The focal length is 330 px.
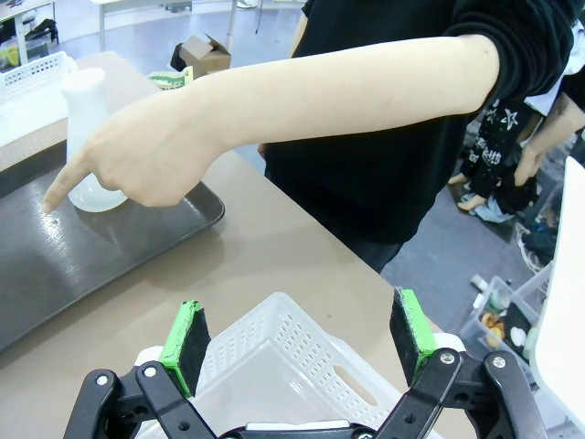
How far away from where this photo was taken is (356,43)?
0.370 m

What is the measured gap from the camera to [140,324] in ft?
1.020

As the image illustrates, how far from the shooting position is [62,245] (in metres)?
0.341

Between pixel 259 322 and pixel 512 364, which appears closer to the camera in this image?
pixel 512 364

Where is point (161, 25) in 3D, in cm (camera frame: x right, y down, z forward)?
(-160.8, -246.4, 327.8)

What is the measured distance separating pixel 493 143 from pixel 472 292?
92.0 centimetres

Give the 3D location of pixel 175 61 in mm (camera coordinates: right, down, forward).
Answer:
(-842, -1179, 2048)

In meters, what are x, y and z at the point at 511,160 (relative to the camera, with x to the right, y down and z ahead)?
(1.380, -0.428, 1.759)

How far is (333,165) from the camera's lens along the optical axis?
0.499m

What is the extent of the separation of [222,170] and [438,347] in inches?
17.19

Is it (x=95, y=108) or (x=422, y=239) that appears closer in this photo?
(x=95, y=108)

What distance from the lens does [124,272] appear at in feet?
1.034

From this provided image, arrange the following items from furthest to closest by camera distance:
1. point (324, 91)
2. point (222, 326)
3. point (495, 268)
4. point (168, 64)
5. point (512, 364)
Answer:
point (168, 64), point (495, 268), point (222, 326), point (324, 91), point (512, 364)

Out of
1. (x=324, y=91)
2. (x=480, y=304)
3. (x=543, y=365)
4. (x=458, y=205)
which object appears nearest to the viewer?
(x=324, y=91)

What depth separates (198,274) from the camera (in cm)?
36.4

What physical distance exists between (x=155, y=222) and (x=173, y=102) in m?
0.218

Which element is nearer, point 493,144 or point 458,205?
point 493,144

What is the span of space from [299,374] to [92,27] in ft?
14.448

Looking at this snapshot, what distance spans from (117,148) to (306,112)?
0.469 feet

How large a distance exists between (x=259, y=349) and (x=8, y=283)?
0.315 meters

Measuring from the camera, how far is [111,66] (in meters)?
0.661

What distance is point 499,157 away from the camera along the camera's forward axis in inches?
67.89

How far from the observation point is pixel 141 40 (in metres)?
2.866
